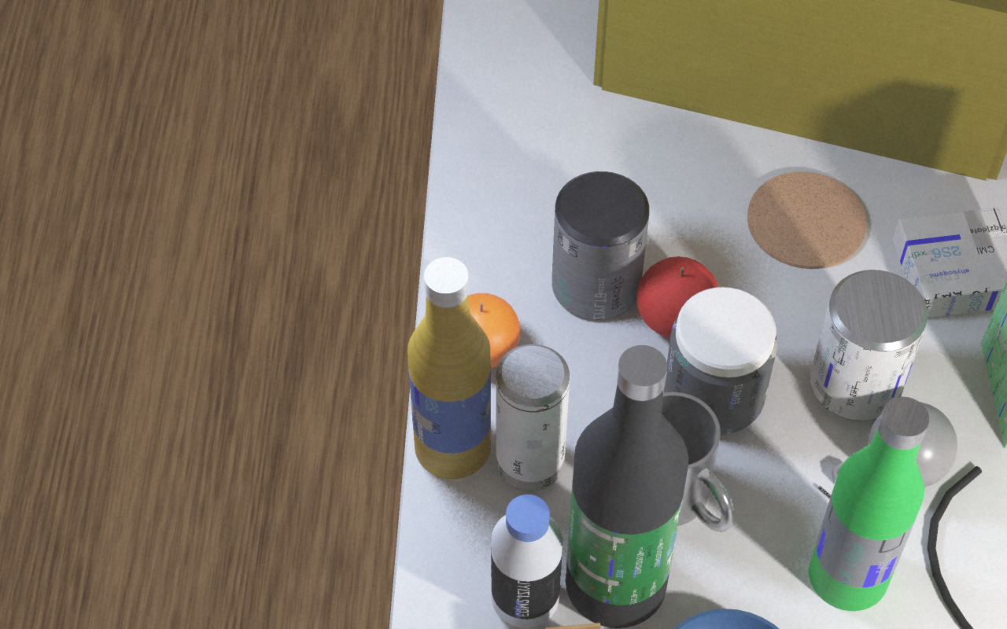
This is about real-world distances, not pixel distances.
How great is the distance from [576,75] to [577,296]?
266 mm

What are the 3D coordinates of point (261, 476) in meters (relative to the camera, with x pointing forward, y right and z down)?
(2.294, -0.303, 0.203)

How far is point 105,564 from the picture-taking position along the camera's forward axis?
2225 mm

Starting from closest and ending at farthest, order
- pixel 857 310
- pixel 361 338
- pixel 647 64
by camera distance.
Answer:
pixel 857 310, pixel 647 64, pixel 361 338

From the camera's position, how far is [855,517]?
1.25m

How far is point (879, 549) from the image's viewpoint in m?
1.27

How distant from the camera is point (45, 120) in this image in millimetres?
2617

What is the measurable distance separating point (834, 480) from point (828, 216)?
25.7cm

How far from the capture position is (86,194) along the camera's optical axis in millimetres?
2542

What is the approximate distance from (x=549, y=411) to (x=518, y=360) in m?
0.04

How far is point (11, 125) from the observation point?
261.1 centimetres

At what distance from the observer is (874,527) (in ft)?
4.10

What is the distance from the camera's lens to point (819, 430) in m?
1.45

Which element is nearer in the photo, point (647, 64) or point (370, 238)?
point (647, 64)

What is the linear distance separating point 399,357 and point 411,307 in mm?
79

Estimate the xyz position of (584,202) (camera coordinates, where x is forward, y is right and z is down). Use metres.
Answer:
(1.432, 0.064, -0.088)
